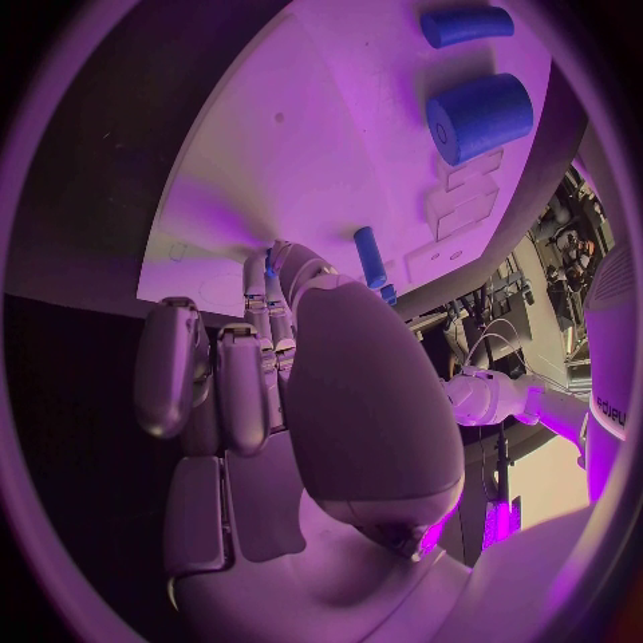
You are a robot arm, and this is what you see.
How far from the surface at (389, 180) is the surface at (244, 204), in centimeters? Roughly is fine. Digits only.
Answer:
10
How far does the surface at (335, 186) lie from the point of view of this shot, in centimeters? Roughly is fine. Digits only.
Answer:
11
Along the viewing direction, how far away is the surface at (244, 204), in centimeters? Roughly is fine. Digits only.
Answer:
10
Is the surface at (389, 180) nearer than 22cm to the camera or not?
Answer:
Yes.
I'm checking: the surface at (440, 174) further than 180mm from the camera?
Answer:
No.
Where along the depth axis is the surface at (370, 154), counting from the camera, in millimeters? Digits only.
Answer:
90
